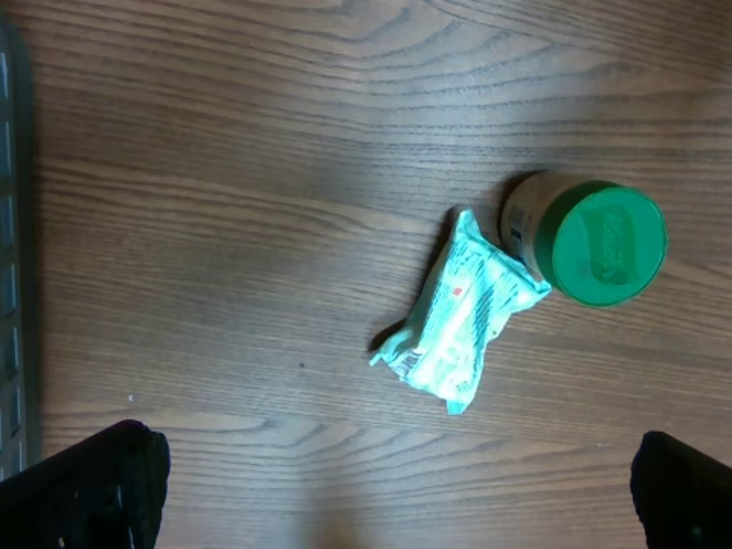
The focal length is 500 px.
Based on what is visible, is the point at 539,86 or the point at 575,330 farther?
the point at 575,330

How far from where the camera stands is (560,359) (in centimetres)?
36.4

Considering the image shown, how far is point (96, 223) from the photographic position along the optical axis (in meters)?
0.31

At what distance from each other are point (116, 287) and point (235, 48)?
16.6 centimetres

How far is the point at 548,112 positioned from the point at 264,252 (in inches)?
8.03

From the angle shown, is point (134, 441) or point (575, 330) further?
point (575, 330)

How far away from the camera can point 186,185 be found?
311mm

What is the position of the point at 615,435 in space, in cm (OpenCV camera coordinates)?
(20.3, 13.1, 38.8)

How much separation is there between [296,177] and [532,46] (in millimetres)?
167

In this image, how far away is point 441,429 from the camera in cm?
37.4

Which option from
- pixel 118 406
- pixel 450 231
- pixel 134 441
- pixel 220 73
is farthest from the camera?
pixel 118 406

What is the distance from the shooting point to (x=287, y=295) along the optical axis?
0.34m

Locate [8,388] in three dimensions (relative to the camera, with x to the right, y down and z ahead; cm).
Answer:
(-19.2, 6.1, 27.7)

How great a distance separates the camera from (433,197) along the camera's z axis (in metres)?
0.32

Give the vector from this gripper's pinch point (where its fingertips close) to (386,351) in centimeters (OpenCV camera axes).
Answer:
(0.9, 1.7, 23.4)

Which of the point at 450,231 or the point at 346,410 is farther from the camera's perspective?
the point at 346,410

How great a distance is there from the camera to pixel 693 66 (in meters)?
0.31

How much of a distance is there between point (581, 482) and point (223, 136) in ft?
1.25

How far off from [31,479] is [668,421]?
0.44 m

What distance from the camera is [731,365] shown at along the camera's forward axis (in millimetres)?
377

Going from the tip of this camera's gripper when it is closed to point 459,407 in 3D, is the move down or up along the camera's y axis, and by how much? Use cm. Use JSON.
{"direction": "down", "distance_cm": 6.1}

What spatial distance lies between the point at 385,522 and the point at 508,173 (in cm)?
28.8

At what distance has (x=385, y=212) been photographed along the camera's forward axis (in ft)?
1.06

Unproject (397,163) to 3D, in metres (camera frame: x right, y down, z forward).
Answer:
(0.020, -0.070, 0.315)

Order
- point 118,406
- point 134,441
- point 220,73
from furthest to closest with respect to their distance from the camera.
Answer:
point 118,406 → point 220,73 → point 134,441

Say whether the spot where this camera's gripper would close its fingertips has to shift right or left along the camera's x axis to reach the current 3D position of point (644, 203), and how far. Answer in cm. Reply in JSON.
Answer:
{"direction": "right", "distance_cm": 13.7}

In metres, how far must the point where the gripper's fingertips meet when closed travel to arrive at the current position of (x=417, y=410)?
0.28
